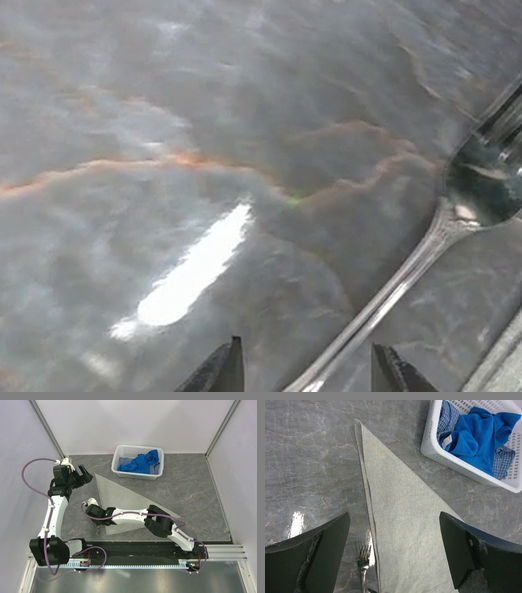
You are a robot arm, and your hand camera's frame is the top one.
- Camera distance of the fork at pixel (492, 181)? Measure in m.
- 0.177 metres
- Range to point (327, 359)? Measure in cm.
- 18.6 centimetres
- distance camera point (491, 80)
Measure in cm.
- 17.9 centimetres
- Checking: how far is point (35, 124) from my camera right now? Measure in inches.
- 8.2 inches
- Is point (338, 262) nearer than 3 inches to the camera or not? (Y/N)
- N
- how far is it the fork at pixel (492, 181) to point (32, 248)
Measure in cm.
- 14.6 centimetres
